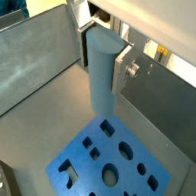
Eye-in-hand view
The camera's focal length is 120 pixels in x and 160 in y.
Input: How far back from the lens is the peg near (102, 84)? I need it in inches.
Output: 5.4
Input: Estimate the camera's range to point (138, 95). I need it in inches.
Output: 17.1
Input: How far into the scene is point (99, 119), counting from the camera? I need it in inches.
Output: 14.9
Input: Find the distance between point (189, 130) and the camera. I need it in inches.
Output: 13.5
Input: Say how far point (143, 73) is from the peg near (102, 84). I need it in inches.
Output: 11.9
